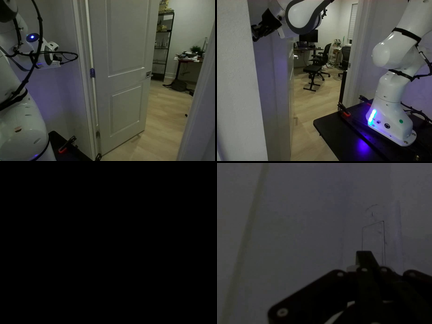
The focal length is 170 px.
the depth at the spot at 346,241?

25.0 cm from the camera.

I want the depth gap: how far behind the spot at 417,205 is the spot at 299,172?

Estimated 5.1 cm.

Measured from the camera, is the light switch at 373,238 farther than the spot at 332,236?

No

